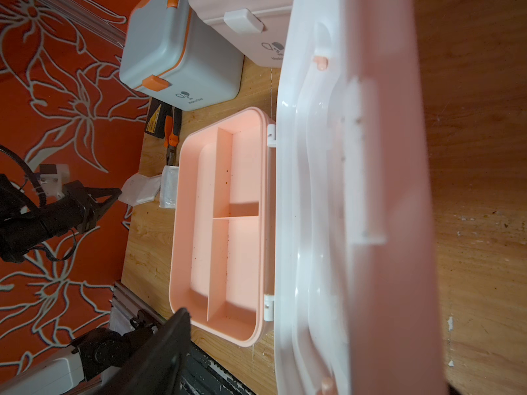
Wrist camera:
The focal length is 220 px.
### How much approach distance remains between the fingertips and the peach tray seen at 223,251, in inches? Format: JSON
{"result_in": 5.7}

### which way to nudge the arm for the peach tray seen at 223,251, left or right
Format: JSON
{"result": "left"}

